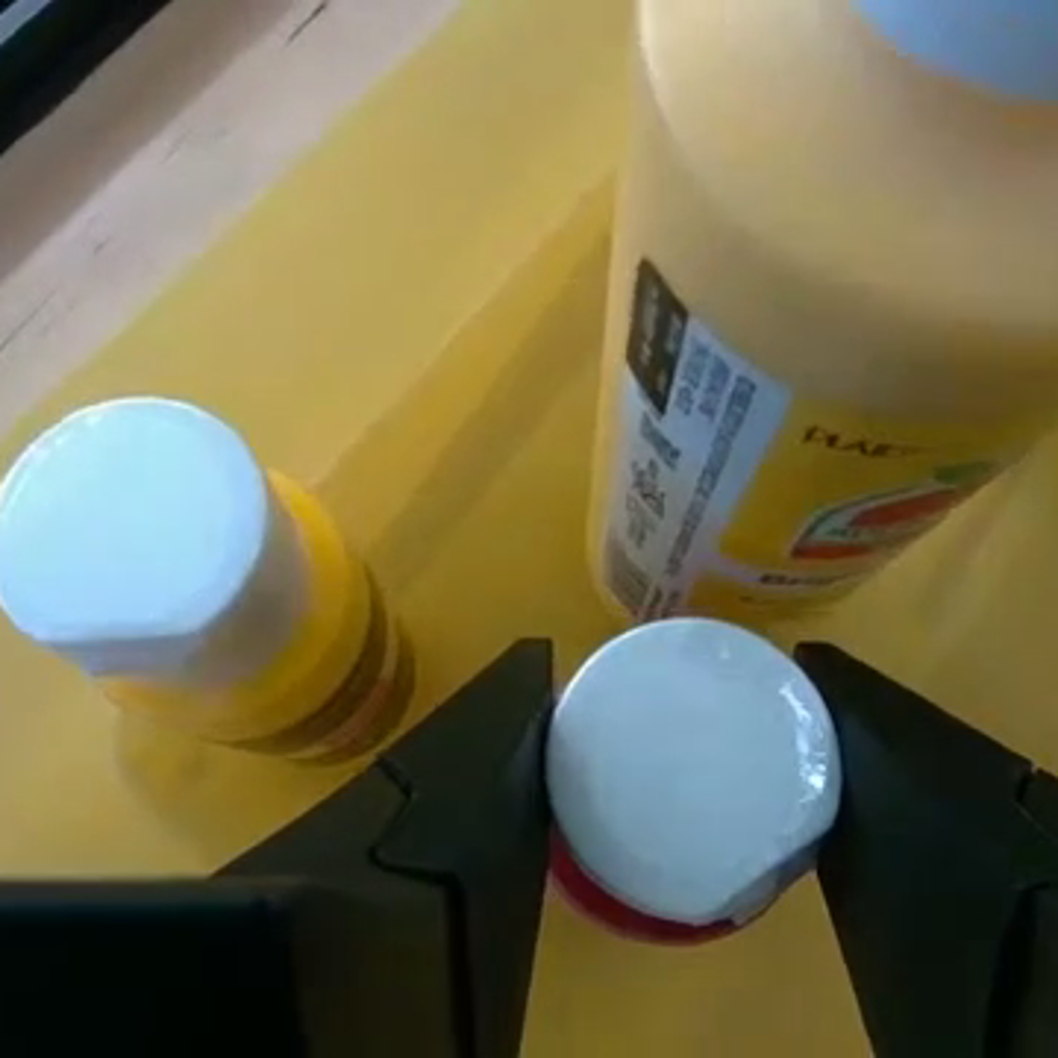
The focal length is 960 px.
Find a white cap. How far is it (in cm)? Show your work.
Location: (692, 750)
Endpoints: (585, 663), (797, 875)
Apparent size = √((797 − 585)² + (875 − 663)²) = 300 px
Real size ≈ 2.6 cm
Distance = focal length × real size ÷ apparent size = 960 × 2.6 ÷ 300 = 8.3 cm
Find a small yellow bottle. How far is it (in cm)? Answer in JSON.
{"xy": [177, 571], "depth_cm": 8.7}
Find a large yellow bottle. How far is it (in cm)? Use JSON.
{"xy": [953, 186], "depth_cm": 5.6}
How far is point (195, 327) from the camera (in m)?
0.205
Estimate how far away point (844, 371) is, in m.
0.066
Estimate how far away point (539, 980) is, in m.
0.171
